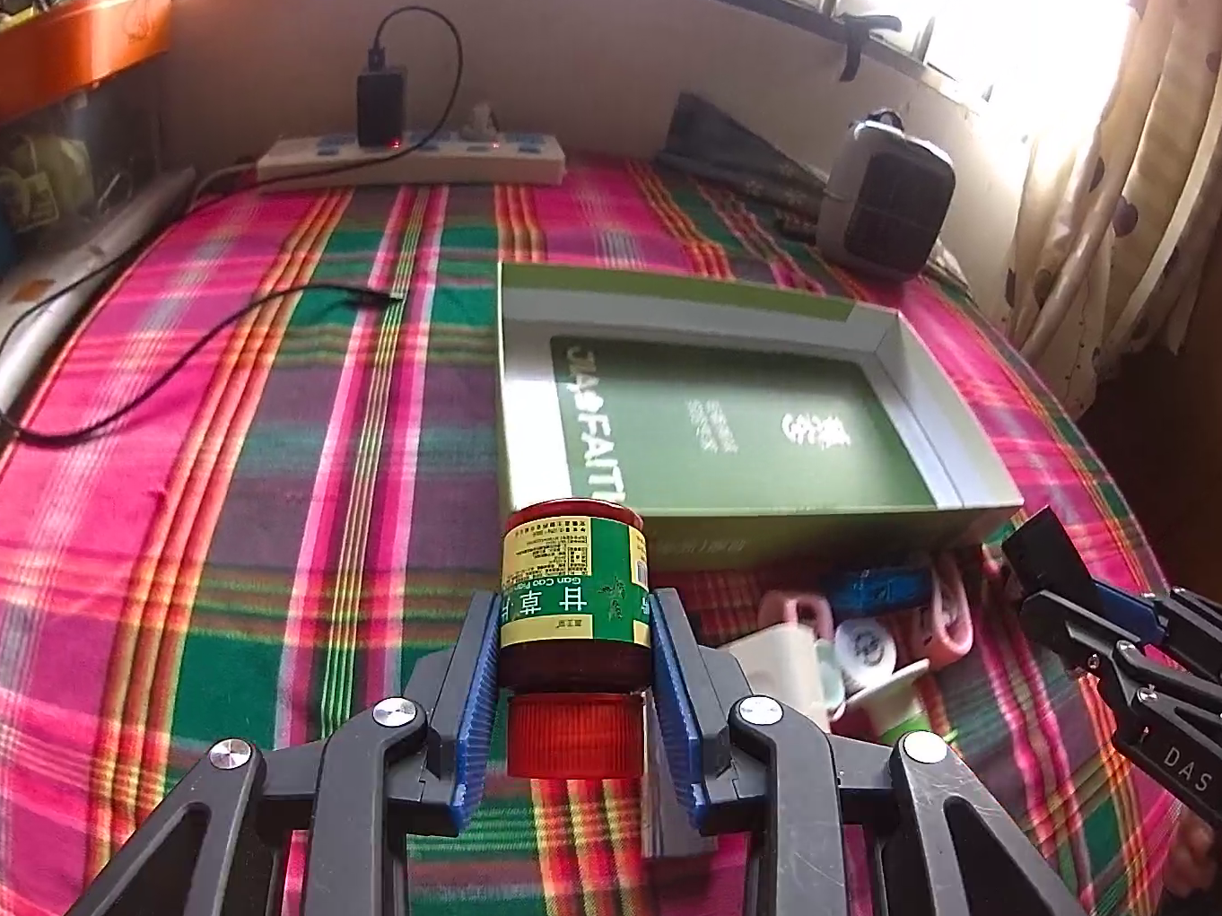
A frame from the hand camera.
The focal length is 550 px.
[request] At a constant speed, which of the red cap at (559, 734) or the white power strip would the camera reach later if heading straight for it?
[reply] the white power strip
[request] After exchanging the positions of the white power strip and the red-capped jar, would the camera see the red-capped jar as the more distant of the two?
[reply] yes
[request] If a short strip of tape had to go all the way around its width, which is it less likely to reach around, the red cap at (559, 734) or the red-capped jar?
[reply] the red-capped jar
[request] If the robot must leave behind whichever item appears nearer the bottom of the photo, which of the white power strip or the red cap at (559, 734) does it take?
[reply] the white power strip
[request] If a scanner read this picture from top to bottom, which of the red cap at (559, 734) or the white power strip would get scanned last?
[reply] the red cap
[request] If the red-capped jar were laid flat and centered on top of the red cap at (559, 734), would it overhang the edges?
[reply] yes
